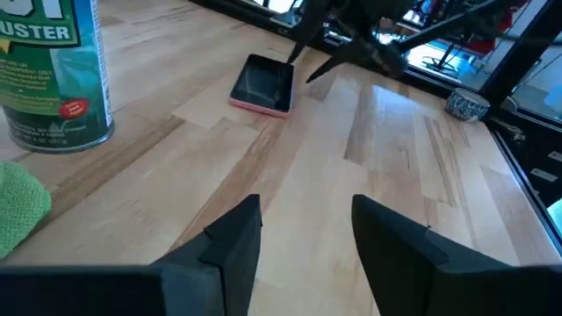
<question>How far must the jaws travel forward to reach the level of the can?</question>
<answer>About 89mm along the axis.</answer>
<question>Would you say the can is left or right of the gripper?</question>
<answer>Left for the can.</answer>
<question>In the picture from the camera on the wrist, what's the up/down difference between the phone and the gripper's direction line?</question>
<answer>That's 16mm up, gripper frame.</answer>
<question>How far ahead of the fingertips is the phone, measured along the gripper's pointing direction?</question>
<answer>273mm or so.</answer>
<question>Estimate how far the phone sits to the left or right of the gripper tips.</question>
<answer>Best guess: 38mm left.</answer>
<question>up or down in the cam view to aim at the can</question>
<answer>The answer is up.</answer>
